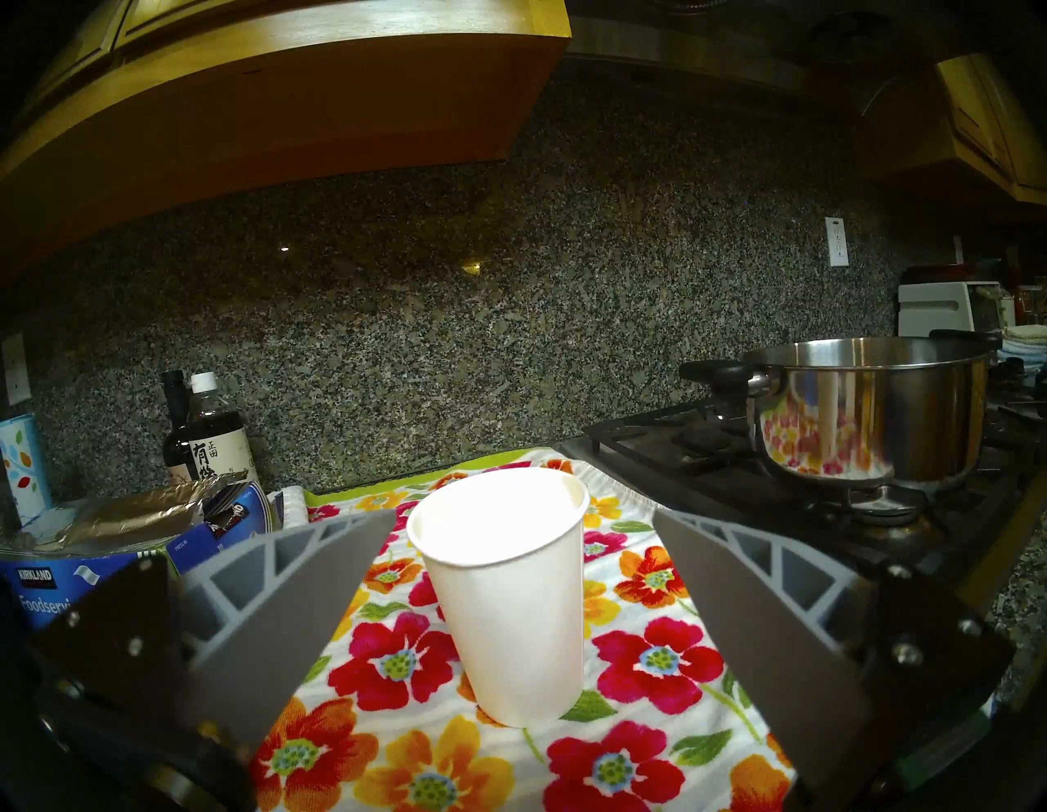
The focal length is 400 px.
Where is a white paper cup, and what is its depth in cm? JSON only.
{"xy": [496, 537], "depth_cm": 21.0}
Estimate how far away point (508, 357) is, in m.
0.631
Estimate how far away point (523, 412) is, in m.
0.651
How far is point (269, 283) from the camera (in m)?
0.523
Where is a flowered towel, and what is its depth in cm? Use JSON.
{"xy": [383, 728], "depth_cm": 17.9}
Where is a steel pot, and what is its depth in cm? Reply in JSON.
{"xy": [845, 413], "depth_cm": 23.5}
